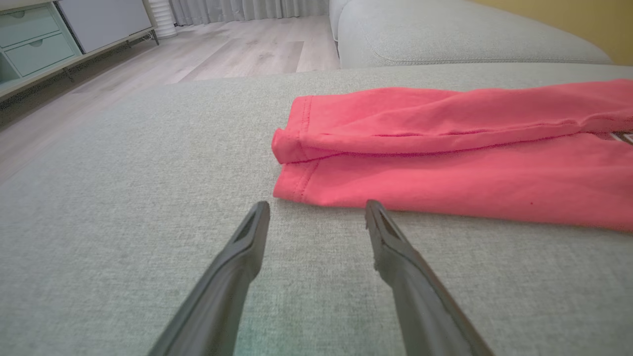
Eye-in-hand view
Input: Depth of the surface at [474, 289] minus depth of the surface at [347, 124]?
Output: -6.2cm
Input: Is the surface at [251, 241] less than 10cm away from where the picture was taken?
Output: yes
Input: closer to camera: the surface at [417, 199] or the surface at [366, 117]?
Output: the surface at [417, 199]
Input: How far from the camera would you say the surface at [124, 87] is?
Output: 144.1cm
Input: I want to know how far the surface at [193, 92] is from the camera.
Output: 31.2cm
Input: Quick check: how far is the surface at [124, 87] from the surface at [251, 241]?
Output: 190.4cm
